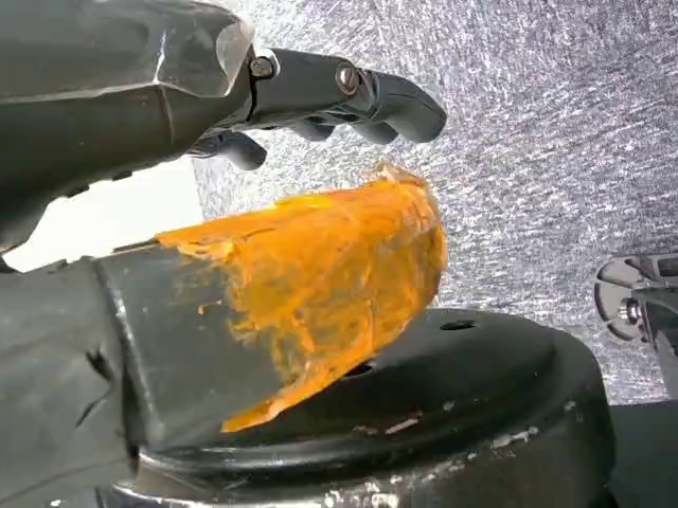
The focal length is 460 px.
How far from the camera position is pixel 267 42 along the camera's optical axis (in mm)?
809

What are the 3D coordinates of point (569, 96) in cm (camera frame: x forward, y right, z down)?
(46.2, 23.1, -15.8)

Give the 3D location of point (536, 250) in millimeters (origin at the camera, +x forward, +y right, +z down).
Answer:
(513, 219, -4)

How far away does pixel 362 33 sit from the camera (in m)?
0.648

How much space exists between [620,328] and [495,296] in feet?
0.458

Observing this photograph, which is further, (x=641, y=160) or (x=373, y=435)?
(x=641, y=160)

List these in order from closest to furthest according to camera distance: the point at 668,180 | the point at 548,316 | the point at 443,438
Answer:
the point at 443,438, the point at 668,180, the point at 548,316

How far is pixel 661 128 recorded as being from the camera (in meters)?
0.412

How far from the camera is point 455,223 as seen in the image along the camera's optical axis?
588mm

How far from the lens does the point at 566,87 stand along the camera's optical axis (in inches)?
18.23

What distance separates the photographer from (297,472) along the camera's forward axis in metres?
0.060

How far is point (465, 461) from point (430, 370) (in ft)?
0.063

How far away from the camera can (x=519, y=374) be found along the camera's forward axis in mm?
74

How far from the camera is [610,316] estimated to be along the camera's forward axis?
0.455 m

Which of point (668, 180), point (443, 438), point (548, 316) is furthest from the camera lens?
point (548, 316)

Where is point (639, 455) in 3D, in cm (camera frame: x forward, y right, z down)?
(11.6, 7.6, 5.1)

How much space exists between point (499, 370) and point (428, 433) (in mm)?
19

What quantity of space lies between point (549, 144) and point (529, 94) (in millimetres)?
58

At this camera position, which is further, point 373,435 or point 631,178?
point 631,178

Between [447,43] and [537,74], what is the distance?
0.124 m

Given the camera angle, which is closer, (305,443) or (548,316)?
(305,443)

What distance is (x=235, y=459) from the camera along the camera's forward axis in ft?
0.207
